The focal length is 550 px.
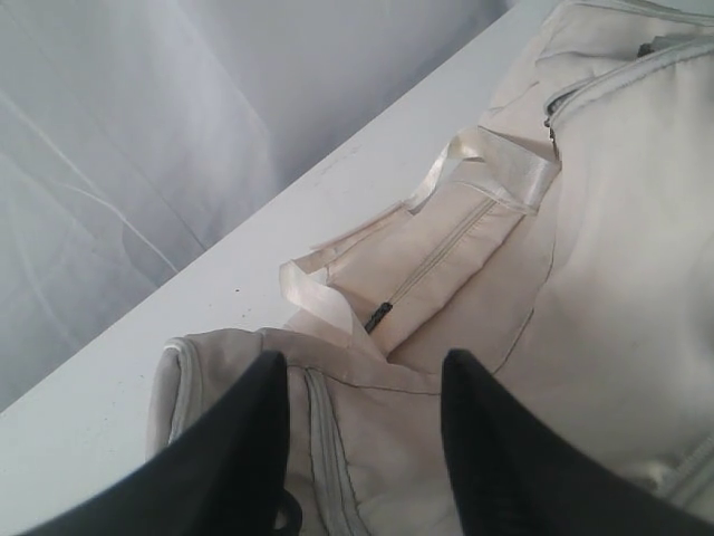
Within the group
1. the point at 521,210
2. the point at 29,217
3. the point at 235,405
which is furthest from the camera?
the point at 29,217

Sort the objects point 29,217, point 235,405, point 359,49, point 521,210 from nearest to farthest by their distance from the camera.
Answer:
point 235,405, point 521,210, point 29,217, point 359,49

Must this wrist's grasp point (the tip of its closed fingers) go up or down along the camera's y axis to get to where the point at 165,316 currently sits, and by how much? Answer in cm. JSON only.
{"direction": "down", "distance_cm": 5.3}

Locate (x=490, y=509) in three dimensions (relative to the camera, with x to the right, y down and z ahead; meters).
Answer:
(0.020, 0.040, 0.084)

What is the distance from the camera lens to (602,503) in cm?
6.5

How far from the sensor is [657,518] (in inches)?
2.42

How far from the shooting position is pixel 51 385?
0.641 m

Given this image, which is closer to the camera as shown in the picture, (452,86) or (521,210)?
(521,210)

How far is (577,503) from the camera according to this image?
0.065 metres

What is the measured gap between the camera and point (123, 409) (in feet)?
1.815

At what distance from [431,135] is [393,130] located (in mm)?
69

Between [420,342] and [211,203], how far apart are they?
0.458 meters

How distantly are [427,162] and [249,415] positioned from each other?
1.899ft

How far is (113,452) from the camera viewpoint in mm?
513

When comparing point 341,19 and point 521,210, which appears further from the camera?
point 341,19

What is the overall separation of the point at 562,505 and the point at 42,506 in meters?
0.573

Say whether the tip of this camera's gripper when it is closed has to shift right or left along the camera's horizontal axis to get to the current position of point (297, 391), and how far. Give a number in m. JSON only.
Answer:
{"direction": "left", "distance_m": 0.036}

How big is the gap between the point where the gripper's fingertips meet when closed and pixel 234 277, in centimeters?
54.2

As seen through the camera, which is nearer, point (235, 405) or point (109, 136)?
point (235, 405)

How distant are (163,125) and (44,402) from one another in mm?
354

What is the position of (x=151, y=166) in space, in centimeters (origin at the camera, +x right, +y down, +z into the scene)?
(-26.5, -10.0, 71.6)

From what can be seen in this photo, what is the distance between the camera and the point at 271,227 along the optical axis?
69.1 centimetres

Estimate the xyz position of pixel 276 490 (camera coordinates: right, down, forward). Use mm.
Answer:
(-15, 47, 105)

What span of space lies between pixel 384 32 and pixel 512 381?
60.0 centimetres

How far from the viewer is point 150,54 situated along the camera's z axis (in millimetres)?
658

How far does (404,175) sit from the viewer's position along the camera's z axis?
64.5cm

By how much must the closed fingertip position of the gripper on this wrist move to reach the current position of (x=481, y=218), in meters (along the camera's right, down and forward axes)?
(0.105, -0.053, 0.343)
